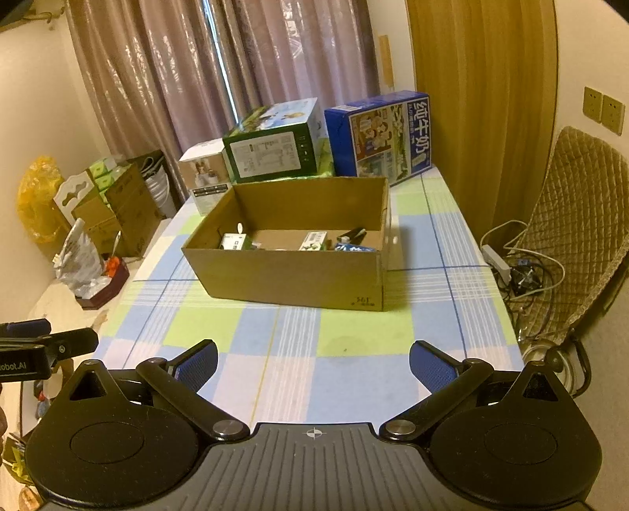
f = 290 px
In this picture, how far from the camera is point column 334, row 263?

Approx. 41.3 centimeters.

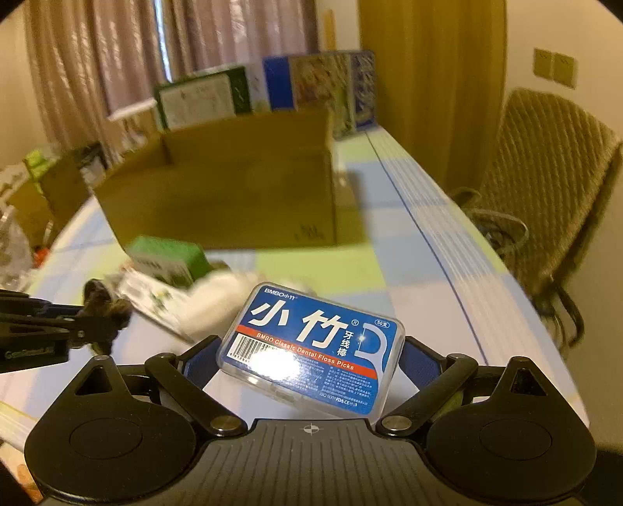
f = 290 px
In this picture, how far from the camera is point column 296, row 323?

Approx. 12.9 centimeters.

